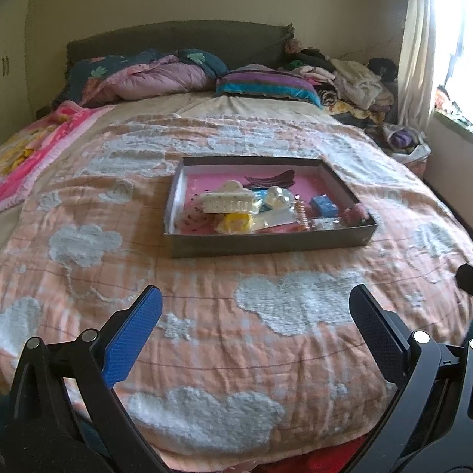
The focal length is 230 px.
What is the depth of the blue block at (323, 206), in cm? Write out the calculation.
Real size ≈ 4.6 cm
Edge pixels: (314, 196), (333, 217)
Size in pixels = sqrt((333 - 314)^2 + (217 - 196)^2) = 28 px
Depth = focal length * real size / size in pixels = 230 * 4.6 / 28 = 37.8 cm
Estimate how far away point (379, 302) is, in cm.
26.4
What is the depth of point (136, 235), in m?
0.303
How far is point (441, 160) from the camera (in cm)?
133.9
